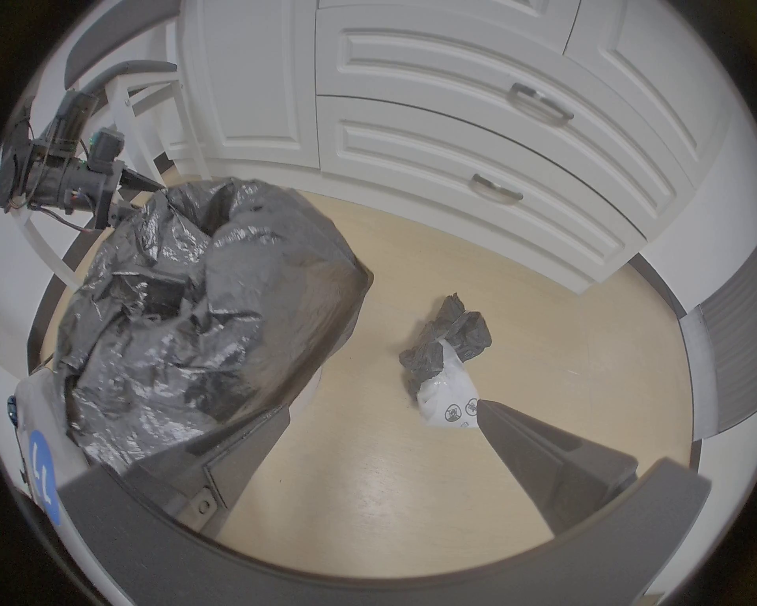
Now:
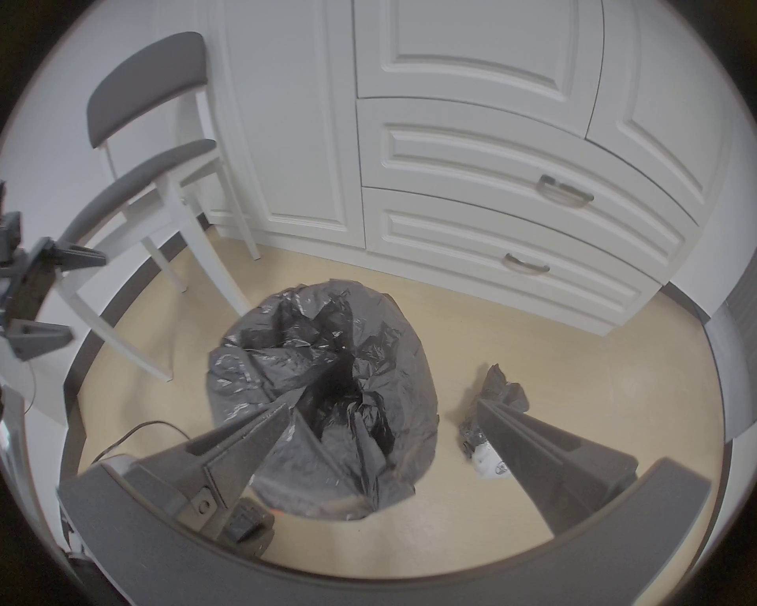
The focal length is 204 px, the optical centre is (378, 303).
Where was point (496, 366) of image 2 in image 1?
[454, 295]
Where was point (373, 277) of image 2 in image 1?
[327, 203]
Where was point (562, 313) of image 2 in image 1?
[535, 258]
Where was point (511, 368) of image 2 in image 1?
[473, 303]
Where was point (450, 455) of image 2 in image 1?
[392, 395]
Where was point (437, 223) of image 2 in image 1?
[396, 134]
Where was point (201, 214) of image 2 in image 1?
[162, 152]
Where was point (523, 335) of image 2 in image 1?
[490, 275]
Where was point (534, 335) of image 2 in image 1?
[502, 276]
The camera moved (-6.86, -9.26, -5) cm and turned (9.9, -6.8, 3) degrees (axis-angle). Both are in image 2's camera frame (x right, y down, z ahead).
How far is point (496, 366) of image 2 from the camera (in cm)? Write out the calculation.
Match in image 1: (454, 295)
Lens distortion: too large to triangulate
Estimated depth ≈ 37.1 cm
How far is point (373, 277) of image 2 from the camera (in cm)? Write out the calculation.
Match in image 1: (327, 203)
Lens distortion: too large to triangulate
Estimated depth ≈ 60.7 cm
